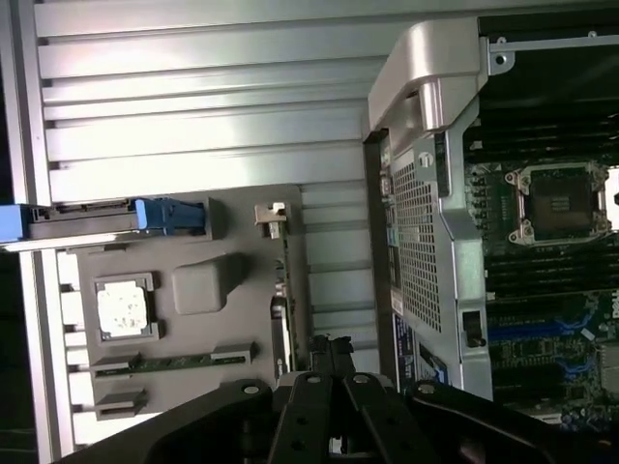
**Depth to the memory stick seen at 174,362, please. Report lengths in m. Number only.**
0.352

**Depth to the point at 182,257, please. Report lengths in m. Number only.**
0.368

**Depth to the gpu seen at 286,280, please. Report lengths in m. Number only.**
0.290

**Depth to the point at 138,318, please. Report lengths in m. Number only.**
0.353

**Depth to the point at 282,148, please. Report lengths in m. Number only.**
0.370

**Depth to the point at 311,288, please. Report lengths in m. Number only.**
0.375

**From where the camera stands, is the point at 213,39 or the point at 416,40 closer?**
point at 416,40

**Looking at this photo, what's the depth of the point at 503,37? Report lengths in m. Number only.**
0.203

